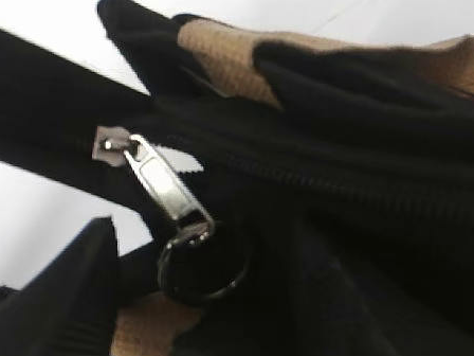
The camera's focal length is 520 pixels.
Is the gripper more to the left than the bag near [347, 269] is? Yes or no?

yes

